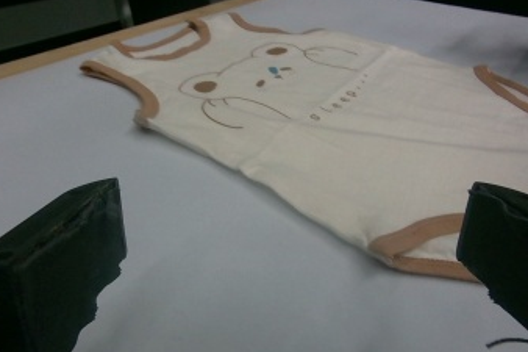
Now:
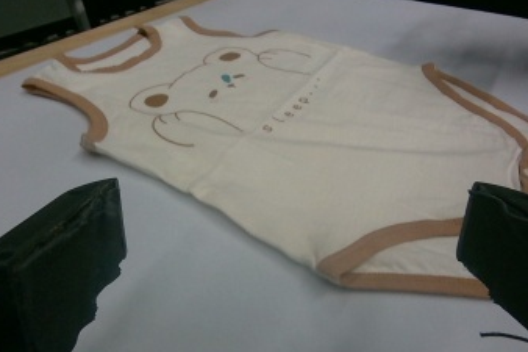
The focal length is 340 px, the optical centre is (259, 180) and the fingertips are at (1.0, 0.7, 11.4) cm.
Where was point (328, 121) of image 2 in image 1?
[377, 114]
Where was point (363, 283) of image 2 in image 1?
[416, 268]
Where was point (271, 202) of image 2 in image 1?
[320, 184]
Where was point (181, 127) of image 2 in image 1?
[230, 111]
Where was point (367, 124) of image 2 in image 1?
[417, 119]
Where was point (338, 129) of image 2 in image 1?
[387, 121]
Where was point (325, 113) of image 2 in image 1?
[374, 106]
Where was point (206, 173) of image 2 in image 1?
[255, 153]
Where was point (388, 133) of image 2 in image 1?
[439, 128]
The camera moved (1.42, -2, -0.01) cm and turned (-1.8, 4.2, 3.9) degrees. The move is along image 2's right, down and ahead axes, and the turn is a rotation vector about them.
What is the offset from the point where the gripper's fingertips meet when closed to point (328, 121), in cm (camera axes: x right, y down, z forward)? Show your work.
Same point in image 1: (377, 114)
Lens distortion: small
With the camera's turn undone = (377, 114) rotated by (1.8, -4.2, -3.9) degrees = (345, 97)
Shift in y = 97 - 121 = -24 px
Pixels from centre = 97 - 180 = -83 px
Depth = (focal length · move down - pixels from centre · move ahead) / shift = (340 · (-2) - (-83) · (-0.01)) / (-24) = (-680 - 0.83) / (-24) = -680.83 / (-24) = 28.4 cm
Right of the camera = (x - centre x) · depth / focal length = (328 - 259) · 28.4 / 340 = 5.8 cm
Down from the camera = (y - centre y) · depth / focal length = (121 - 180) · 28.4 / 340 = -4.9 cm
From the fingertips = (right, down, depth) - fingertips = (5.8, -4.9, 28.4) - (1.0, 0.7, 11.4) = (4.8, -5.6, 17.0) cm
Between the fingers? no
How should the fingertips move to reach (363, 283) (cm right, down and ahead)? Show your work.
Same point in image 1: (416, 268)
Lens distortion: small
With the camera's turn undone = (416, 268) rotated by (1.8, -4.2, -3.9) degrees = (391, 245)
Shift in y = 245 - 283 = -38 px
Pixels from centre = 245 - 180 = 65 px
Depth = (focal length · move down - pixels from centre · move ahead) / shift = (340 · (-2) - 65 · (-0.01)) / (-38) = (-680 - (-0.65)) / (-38) = -679.35 / (-38) = 17.9 cm
Right of the camera = (x - centre x) · depth / focal length = (363 - 259) · 17.9 / 340 = 5.5 cm
Down from the camera = (y - centre y) · depth / focal length = (283 - 180) · 17.9 / 340 = 5.4 cm
From the fingertips = (right, down, depth) - fingertips = (5.5, 5.4, 17.9) - (1.0, 0.7, 11.4) = (4.5, 4.7, 6.5) cm
Between the fingers? no
